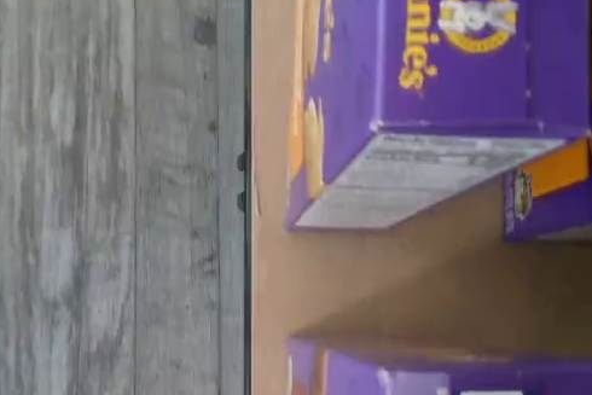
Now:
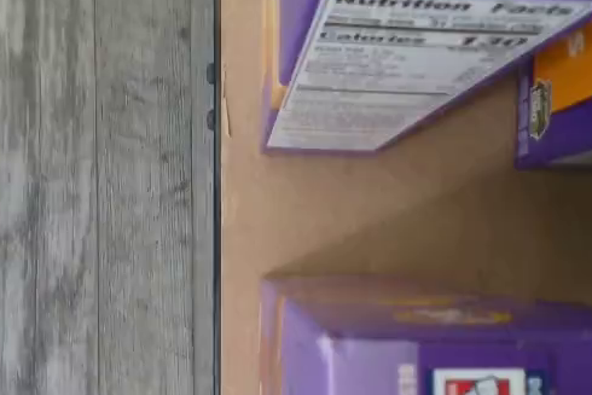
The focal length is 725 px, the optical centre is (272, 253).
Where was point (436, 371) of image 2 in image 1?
[462, 393]
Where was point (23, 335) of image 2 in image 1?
[67, 392]
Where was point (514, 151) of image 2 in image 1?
[502, 228]
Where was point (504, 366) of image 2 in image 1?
[509, 389]
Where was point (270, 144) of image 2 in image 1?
[298, 223]
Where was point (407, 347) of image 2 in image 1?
[442, 376]
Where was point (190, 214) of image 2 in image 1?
[217, 282]
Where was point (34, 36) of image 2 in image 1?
[82, 129]
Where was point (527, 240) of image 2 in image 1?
[515, 305]
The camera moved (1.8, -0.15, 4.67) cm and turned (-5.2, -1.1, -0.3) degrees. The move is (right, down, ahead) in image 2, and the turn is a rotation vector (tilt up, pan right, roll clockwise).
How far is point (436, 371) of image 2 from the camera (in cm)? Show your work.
In image 1: (462, 393)
Lens distortion: small
With the camera's turn undone = (462, 393) rotated by (5.2, 1.1, 0.3) degrees = (474, 327)
Disparity in y = 327 - 371 = -44 px
Pixels from centre = 327 - 253 = 74 px
Depth = (focal length * move down - pixels from centre * move ahead) / disparity = (725 * (-0.15) - 74 * 4.67) / (-44) = (-108.75 - 345.58) / (-44) = -454.33 / (-44) = 10.3 cm
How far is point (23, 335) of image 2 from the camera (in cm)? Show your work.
In image 1: (67, 392)
Lens distortion: small
With the camera's turn undone = (67, 392) rotated by (5.2, 1.1, 0.3) degrees = (84, 323)
Disparity in x = 84 - 23 = 61 px
Pixels from centre = 84 - 272 = -188 px
Depth = (focal length * move right - pixels from centre * move ahead) / disparity = (725 * 1.8 - (-188) * 4.67) / 61 = (1305 - (-877.96)) / 61 = 2182.96 / 61 = 35.8 cm
